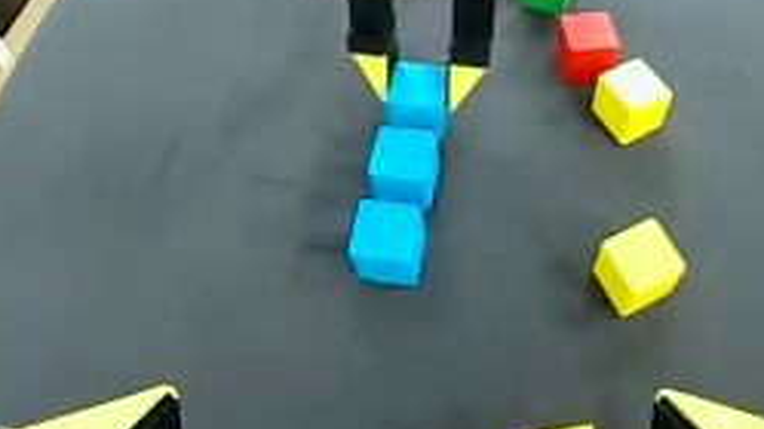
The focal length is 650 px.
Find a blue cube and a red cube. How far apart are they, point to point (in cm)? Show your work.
Blue cube: at (388, 243), depth ~ 30.3 cm
Red cube: at (590, 50), depth ~ 35.7 cm
Difference across the image ~ 15.3 cm
Depth difference = 35.7 - 30.3 = 5.4 cm
Total distance = sqrt(difference across the image**2 + depth difference**2) = sqrt(15.3**2 + 5.4**2) = 16.2 cm
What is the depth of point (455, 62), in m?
0.330
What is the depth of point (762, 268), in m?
0.301
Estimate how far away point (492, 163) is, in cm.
35.5
